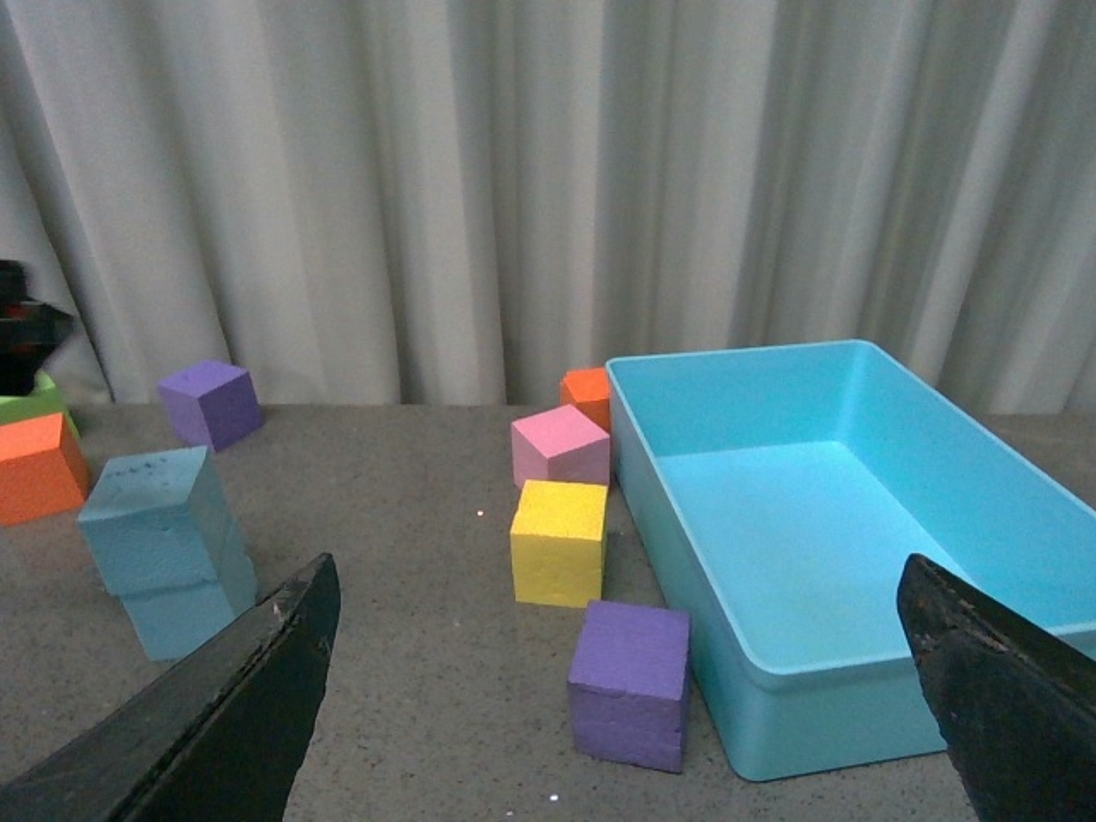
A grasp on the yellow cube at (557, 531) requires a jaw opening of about 61 millimetres.
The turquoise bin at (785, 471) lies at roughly 599 millimetres from the camera.
